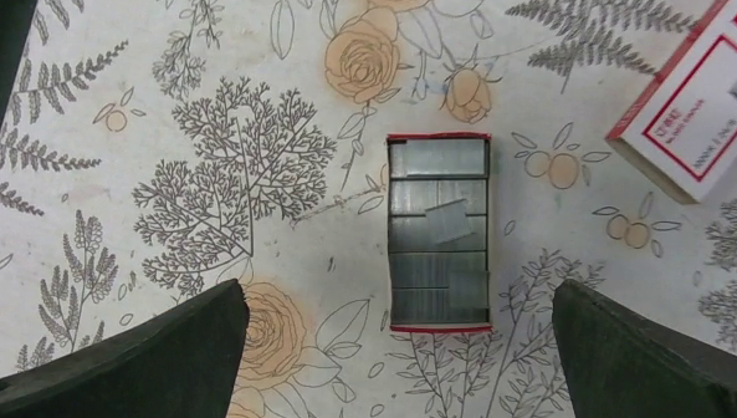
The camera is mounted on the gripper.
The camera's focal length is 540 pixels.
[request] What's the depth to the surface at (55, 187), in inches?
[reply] approx. 7.9 inches
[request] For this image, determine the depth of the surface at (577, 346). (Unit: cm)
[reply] approx. 12.4 centimeters
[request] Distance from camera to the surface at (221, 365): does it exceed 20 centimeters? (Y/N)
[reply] N
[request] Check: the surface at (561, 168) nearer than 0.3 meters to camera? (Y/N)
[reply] Y
